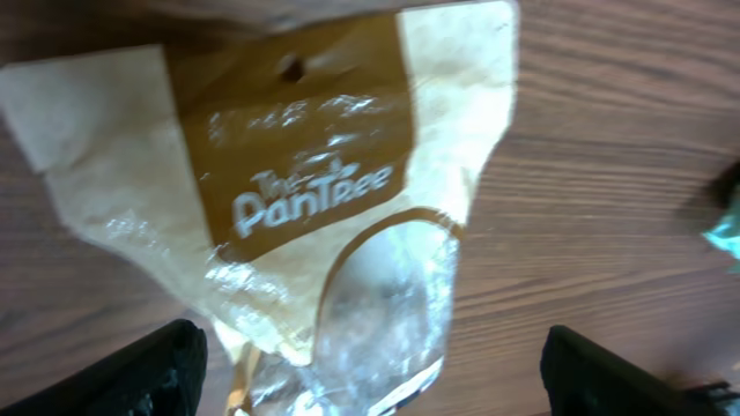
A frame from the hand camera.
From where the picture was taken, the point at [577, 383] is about 3 in away.
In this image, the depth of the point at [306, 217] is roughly 5 in.
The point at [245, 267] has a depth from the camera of 6 in.
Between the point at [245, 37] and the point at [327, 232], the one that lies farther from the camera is the point at [327, 232].
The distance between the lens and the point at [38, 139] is 5 in.
